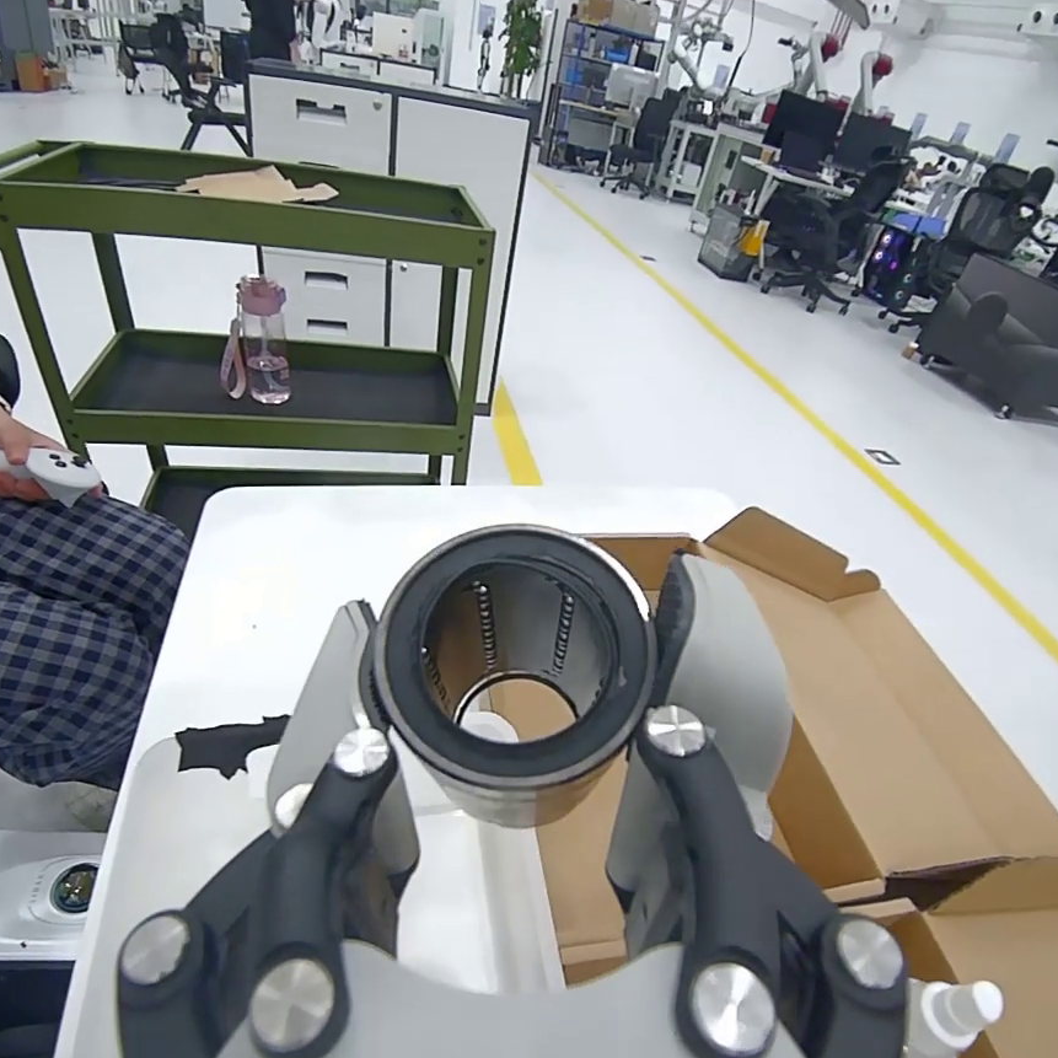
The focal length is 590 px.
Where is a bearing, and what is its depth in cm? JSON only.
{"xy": [524, 784], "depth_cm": 9.6}
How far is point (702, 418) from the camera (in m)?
2.312
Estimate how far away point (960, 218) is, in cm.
341.8
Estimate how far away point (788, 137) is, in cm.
365.2
